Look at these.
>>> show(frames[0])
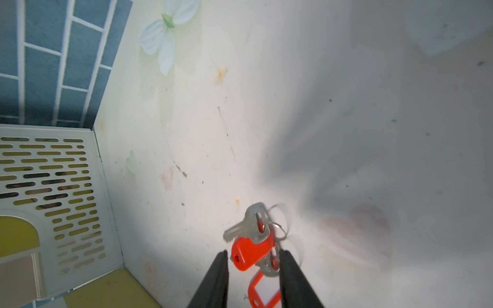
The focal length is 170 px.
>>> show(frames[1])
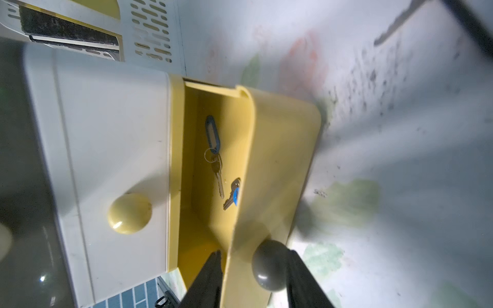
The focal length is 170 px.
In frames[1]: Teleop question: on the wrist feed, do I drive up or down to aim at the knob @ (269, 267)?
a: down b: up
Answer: a
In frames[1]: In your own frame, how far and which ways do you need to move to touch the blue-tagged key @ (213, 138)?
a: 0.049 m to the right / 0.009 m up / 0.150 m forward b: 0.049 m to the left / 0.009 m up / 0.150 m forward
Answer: b
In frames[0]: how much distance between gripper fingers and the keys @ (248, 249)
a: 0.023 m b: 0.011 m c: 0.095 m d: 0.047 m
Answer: d
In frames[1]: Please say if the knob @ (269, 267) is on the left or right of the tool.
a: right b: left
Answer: a
